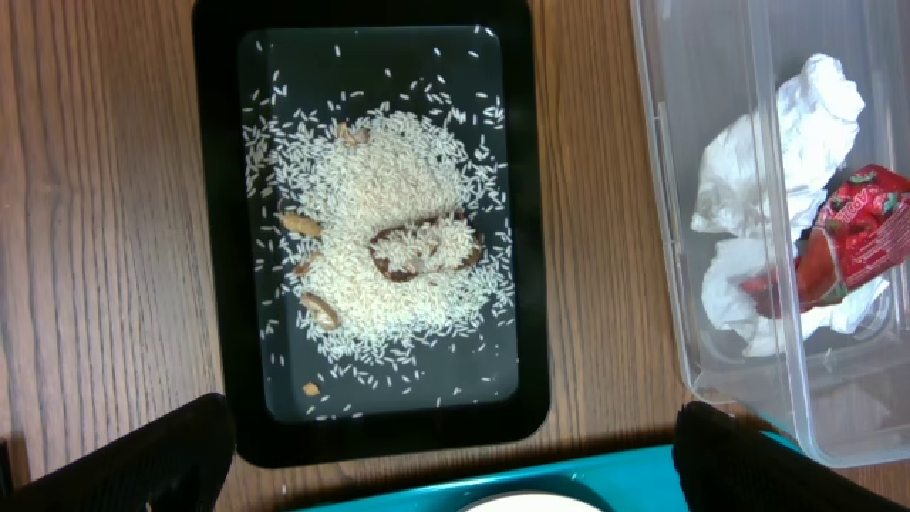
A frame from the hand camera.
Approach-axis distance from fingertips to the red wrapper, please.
The red wrapper is 204 millimetres ahead.

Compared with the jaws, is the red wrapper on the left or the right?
Going by the photo, right.

